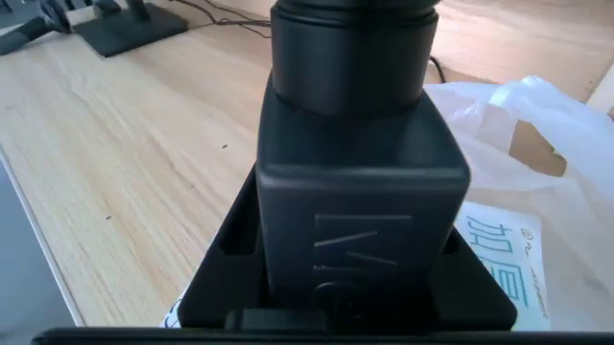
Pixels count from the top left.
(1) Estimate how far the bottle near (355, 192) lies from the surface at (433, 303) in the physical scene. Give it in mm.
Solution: Close to 35 mm.
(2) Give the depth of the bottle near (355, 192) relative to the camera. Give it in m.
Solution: I'd estimate 0.054 m.
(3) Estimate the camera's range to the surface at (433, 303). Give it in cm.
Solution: Maybe 6.8 cm.
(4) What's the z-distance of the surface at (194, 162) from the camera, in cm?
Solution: 33.4 cm, roughly.
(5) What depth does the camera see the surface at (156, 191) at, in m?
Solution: That's 0.304 m.
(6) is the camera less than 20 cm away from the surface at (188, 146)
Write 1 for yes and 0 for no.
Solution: 0
